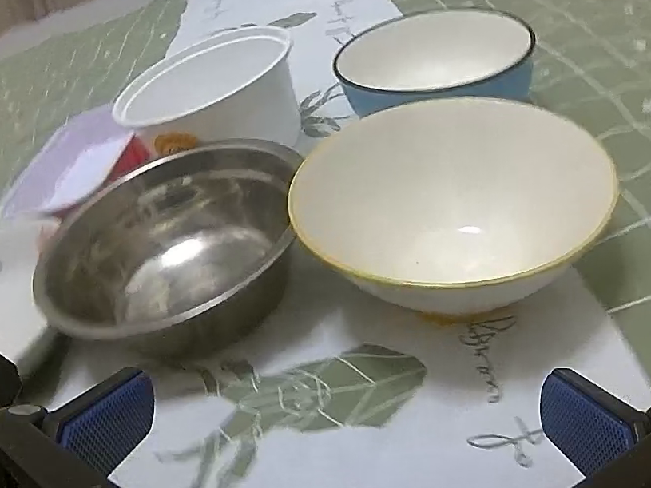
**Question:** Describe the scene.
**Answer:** Several empty bowls and containers sit on a white cloth or sheet printed with leaves and writing, over a green patterned surface. A shiny metal bowl and a cream bowl with a yellow rim are in front, with a white tub and a blue bowl behind them. Two dark gripper fingers with blue pads show at the bottom.

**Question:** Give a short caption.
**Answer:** Empty bowls and containers gathered on a leaf-printed surface.

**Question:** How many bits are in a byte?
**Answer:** Eight bits

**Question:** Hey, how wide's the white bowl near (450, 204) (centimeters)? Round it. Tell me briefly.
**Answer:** Somewhere near 16 centimetres.

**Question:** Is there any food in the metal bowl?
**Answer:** No, it's empty.

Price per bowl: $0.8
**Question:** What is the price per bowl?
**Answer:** $0.8

